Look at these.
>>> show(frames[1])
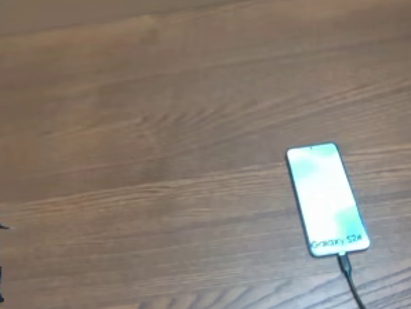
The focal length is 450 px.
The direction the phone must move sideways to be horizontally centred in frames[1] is left.
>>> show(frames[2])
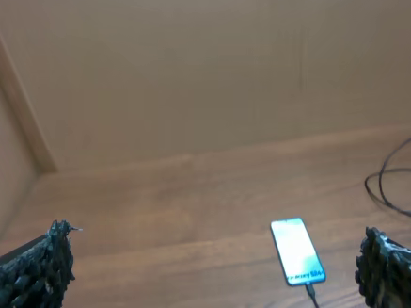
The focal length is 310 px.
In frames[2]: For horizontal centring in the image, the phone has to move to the left.
